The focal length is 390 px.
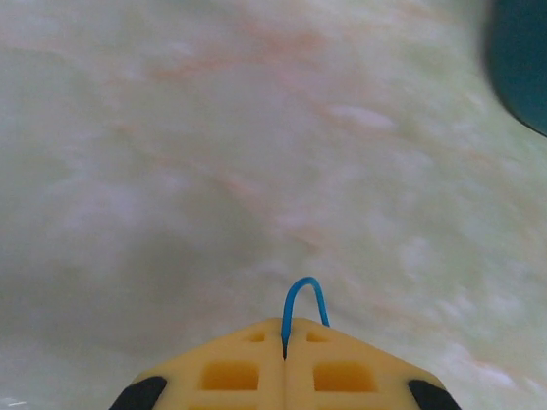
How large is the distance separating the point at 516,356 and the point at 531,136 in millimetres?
106

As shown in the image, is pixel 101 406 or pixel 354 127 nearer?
pixel 101 406

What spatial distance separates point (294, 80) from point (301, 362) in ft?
0.395

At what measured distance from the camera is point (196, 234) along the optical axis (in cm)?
13.9

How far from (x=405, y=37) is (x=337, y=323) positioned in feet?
0.438

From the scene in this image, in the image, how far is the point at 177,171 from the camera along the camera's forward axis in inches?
5.56

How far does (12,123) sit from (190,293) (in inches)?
3.27

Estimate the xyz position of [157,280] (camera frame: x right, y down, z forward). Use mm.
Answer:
(-40, 26, 134)

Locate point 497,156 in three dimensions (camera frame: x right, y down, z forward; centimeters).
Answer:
(10.8, -2.3, 18.1)

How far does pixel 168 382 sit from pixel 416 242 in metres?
0.126

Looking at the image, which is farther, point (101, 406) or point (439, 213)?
point (439, 213)

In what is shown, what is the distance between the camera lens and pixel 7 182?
126 mm

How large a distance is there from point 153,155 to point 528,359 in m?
0.180

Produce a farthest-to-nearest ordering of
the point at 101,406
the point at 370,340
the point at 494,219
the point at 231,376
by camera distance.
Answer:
the point at 494,219 > the point at 370,340 > the point at 101,406 > the point at 231,376

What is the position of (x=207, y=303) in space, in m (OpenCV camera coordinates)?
(-0.023, 0.035, 0.137)

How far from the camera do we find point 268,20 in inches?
6.34

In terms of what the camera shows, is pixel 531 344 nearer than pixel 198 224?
No

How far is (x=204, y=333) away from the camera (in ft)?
0.442

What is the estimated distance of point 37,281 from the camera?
0.124 metres

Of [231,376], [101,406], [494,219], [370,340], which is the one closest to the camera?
[231,376]

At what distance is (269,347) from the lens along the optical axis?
0.247ft

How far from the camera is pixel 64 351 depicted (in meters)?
0.123

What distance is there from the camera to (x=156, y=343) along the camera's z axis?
0.130 metres
